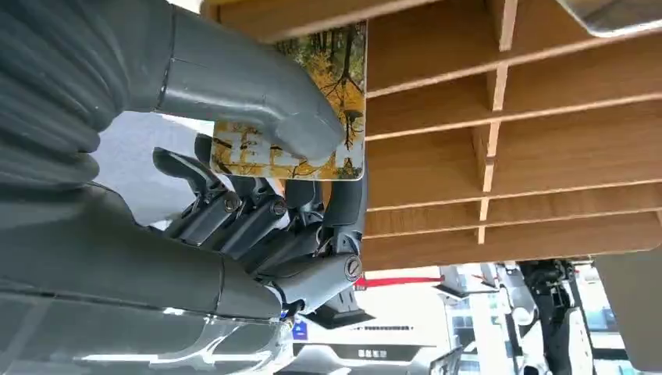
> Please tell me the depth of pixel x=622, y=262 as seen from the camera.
It's roughly 28.8 cm from the lens.
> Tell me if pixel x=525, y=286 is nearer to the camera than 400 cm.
Yes.
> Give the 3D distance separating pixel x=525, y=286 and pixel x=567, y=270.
It's about 33.9 cm.
